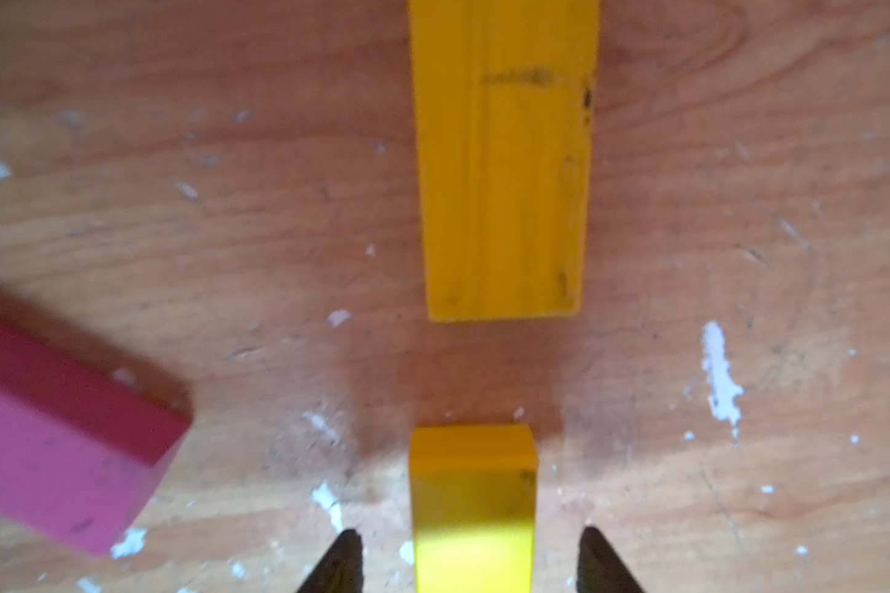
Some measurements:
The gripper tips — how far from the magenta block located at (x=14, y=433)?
9.3 centimetres.
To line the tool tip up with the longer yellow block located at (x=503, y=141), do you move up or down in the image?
Up.
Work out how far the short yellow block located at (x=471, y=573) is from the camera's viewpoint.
9.4 centimetres.
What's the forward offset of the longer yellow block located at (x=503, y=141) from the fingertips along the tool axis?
1.1 centimetres.
